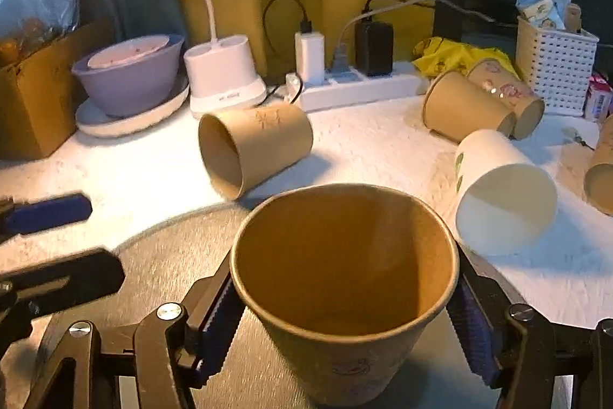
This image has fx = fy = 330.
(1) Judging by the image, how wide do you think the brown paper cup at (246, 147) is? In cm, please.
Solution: 5.5 centimeters
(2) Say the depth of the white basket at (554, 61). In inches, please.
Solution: 13.8 inches
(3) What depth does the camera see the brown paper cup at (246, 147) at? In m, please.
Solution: 0.228 meters
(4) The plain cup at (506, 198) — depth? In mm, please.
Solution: 208 millimeters
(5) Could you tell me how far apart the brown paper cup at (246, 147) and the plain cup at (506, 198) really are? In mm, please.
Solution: 185 millimeters
